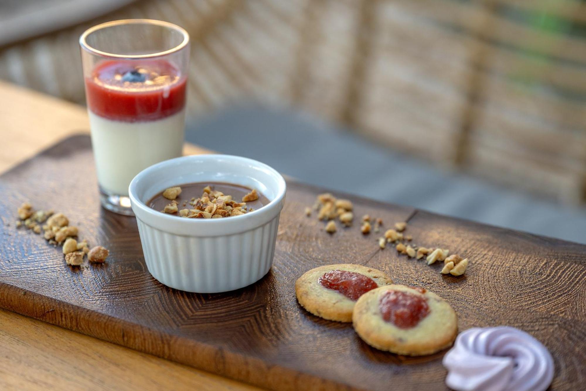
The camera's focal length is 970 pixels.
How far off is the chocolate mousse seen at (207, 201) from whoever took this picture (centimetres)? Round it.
44 cm
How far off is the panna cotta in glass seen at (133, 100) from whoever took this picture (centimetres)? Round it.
47 cm
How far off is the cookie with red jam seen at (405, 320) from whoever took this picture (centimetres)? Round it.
40 cm
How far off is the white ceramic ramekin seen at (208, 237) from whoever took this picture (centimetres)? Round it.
42 cm
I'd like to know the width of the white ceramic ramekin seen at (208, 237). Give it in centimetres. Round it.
6 cm
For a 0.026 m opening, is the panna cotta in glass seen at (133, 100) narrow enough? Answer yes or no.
No
